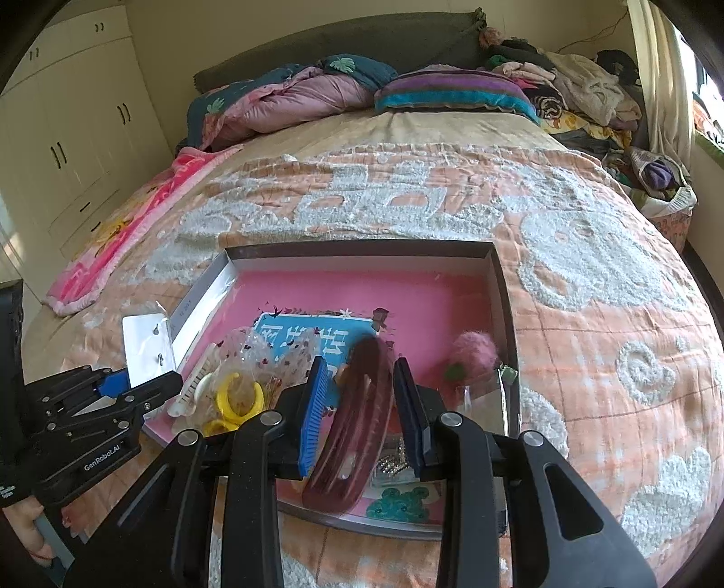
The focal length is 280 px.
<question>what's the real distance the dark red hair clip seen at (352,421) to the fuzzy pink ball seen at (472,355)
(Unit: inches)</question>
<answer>3.5 inches</answer>
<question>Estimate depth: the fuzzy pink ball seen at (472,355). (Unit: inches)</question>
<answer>6.4 inches</answer>
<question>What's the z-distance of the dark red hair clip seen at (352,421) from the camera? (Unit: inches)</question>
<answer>4.7 inches</answer>
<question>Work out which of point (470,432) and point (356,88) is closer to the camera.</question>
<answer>Point (470,432)</answer>
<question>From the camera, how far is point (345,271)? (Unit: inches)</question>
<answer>11.2 inches</answer>
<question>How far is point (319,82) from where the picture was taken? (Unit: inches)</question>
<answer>36.0 inches</answer>
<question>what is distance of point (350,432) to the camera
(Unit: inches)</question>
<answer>4.6 inches</answer>
